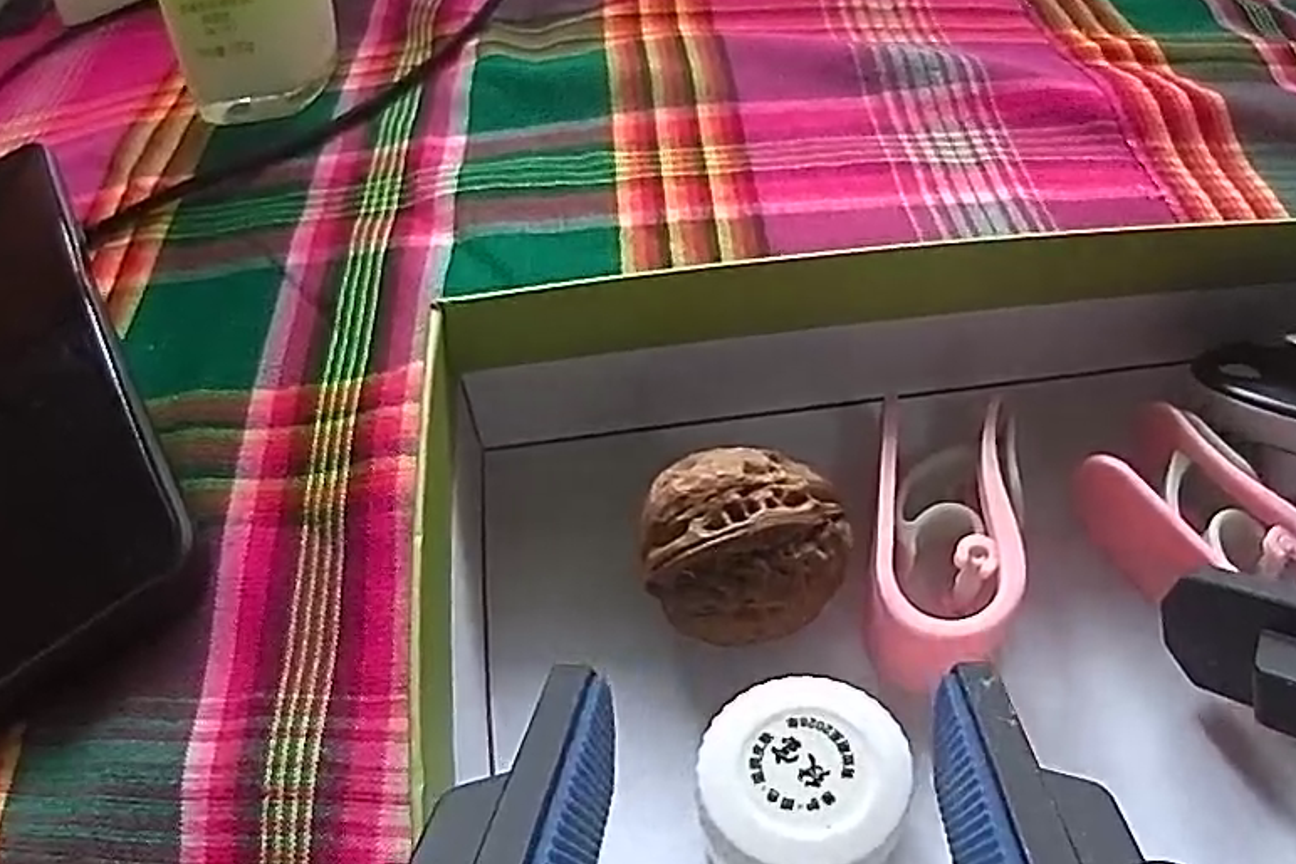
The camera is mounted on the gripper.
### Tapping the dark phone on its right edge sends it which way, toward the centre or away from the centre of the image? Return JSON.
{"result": "away from the centre"}

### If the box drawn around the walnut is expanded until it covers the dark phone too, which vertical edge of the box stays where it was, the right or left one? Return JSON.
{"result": "right"}

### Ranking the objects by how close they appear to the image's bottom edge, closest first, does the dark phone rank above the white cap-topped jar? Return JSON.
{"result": "no"}

